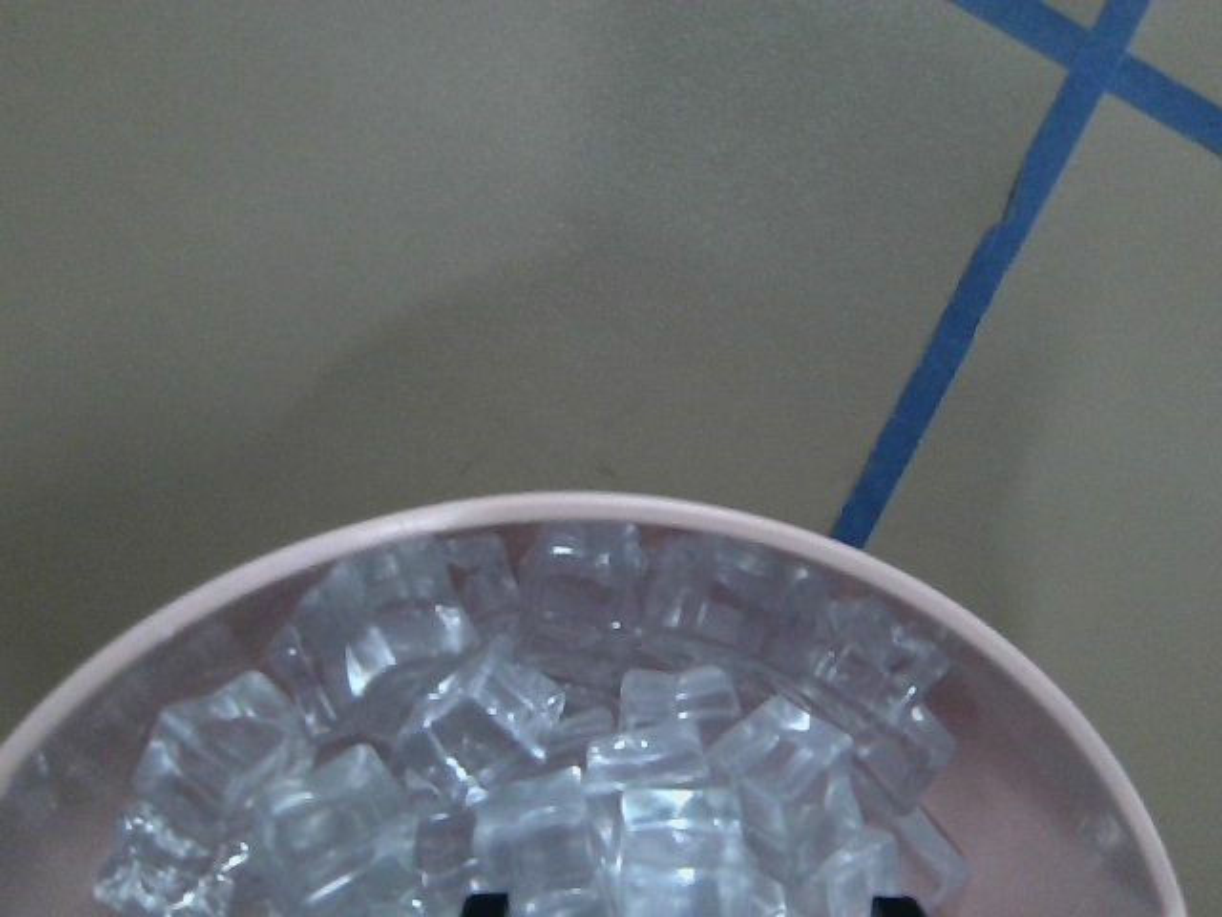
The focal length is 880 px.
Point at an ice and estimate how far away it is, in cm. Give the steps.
Position in the image: (333, 854)
Edge pixels: (256, 831), (415, 831)
Apparent span = 415 − 256 = 159 px
Physical span ≈ 2.9 cm
Depth = focal length × physical span / apparent span = 880 × 2.9 / 159 = 16.1 cm
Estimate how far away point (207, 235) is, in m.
0.202
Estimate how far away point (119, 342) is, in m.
0.205
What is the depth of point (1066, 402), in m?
0.222
